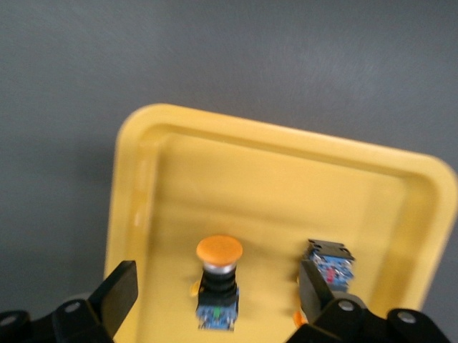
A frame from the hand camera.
Considering only width, is the orange-yellow button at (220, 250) too wide to pass between fingers opened to 2 centimetres? Write 1 for yes and 0 for no.
Answer: 1
Considering the location of the orange-yellow button at (220, 250), what displacement along the camera's left/right, up/down and forward/back would the yellow tray at (199, 174) need to reach it? Use centimetres.
Answer: Right by 1.9 centimetres, then down by 6.4 centimetres, then back by 1.1 centimetres.
